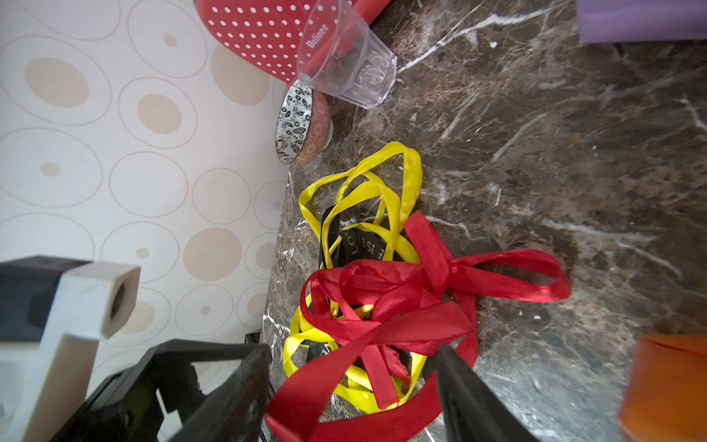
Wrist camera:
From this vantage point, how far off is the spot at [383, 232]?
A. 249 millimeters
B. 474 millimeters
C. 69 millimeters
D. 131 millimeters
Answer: A
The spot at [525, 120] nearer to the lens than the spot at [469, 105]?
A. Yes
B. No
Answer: A
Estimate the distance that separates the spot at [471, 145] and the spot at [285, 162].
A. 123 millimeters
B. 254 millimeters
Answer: B
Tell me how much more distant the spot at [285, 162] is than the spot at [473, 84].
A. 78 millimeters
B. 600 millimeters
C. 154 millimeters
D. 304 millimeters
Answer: C
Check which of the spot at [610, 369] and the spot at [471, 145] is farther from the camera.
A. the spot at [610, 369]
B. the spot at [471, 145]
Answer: B
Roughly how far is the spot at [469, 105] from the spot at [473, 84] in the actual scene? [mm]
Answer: 17 millimeters
